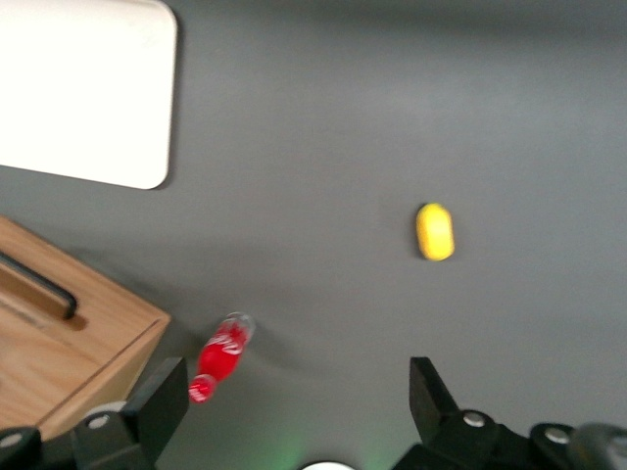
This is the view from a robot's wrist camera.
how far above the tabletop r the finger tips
The drop is 43.9 cm.
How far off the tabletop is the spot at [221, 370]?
Its height is 13.0 cm.
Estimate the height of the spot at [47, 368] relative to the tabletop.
It's 20.8 cm up.
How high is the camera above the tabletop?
It's 57.6 cm up.
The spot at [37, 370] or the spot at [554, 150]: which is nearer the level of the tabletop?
The spot at [554, 150] is lower.
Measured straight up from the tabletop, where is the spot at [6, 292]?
Its height is 14.0 cm.
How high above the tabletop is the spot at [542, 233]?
Its height is 0.0 cm.
